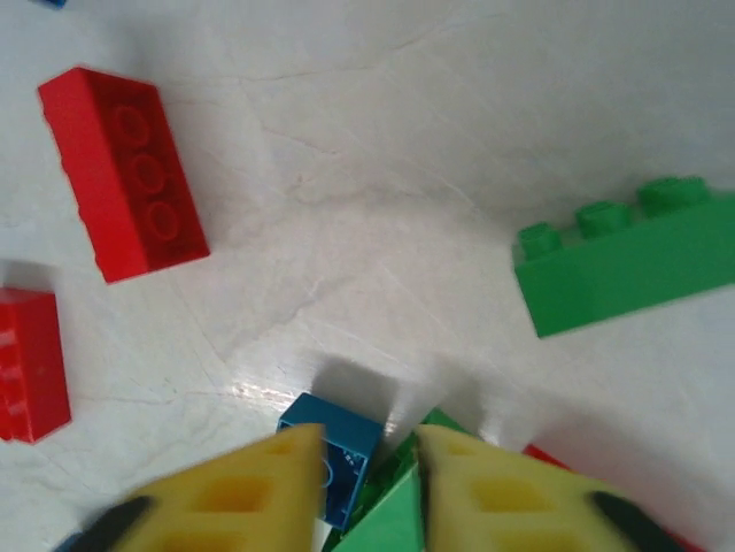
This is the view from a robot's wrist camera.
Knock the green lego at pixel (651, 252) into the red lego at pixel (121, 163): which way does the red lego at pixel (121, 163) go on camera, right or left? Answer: left
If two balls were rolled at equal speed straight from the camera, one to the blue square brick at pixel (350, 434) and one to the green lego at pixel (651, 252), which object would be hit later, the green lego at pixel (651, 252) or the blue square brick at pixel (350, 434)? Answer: the blue square brick
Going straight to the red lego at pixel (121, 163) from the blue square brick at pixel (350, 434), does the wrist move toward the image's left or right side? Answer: left
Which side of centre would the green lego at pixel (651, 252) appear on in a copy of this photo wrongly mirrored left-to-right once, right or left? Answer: left
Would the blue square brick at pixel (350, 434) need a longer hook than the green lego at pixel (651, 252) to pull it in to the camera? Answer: yes
